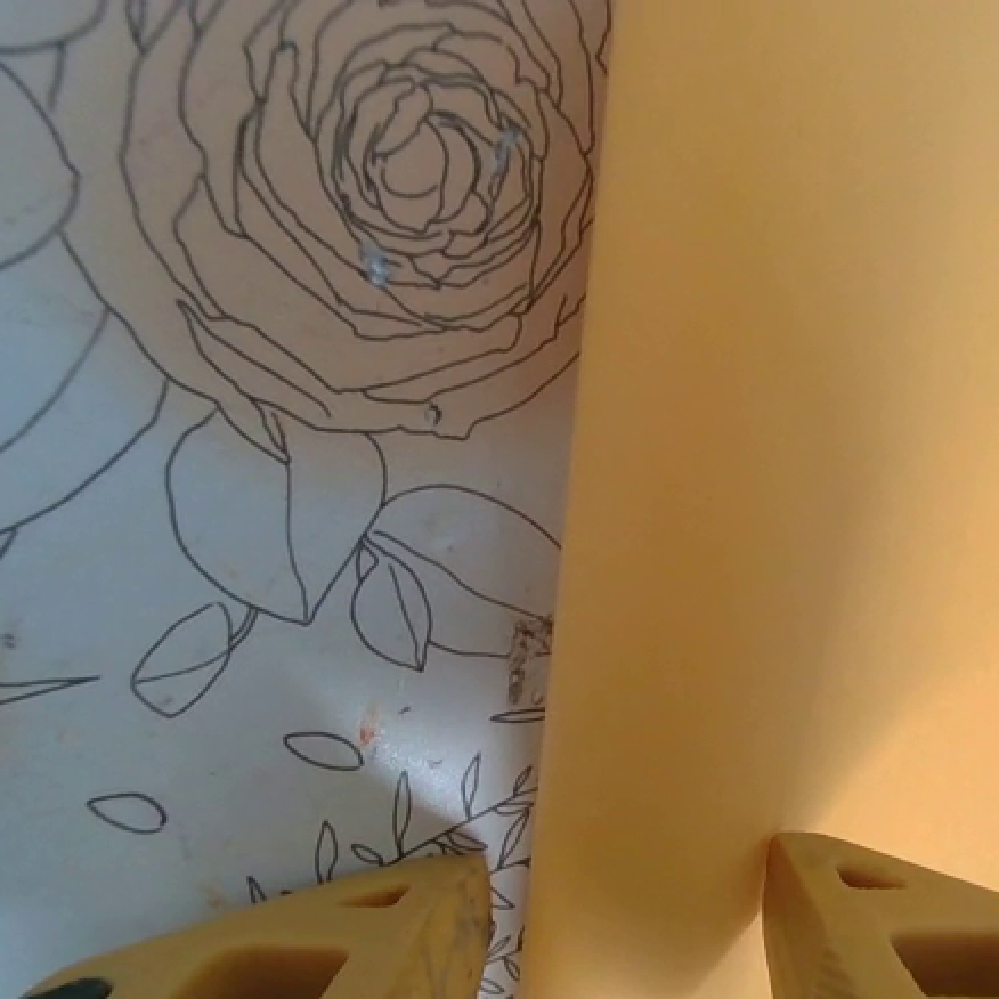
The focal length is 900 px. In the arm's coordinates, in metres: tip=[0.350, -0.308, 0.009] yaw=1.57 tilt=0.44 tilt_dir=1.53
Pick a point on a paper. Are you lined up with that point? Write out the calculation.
Paper: pixel (902, 455)
Where the gripper would land: (604, 865)
Gap right in the image ≈ 0.033 m
Gap up in the image ≈ 0.041 m
Image right, in the arm's axes = (cos(yaw), sin(yaw)) = (cos(1.57), sin(1.57)) = (0.001, 1.000)
Image up, in the arm's axes = (-sin(yaw), cos(yaw)) = (-1.000, 0.001)
Move = gap right × image right + gap up × image up = 0.033 × (0.001, 1.000) + 0.041 × (-1.000, 0.001) = (-0.041, 0.033) m
Goal = tip + move = (0.350, -0.308) + (-0.041, 0.033) = (0.309, -0.275) m
Length of the move = √((-0.041)² + 0.033²) = 0.053 m
Lined up (within 0.02 m)? 0.053 ≥ 0.02, so no
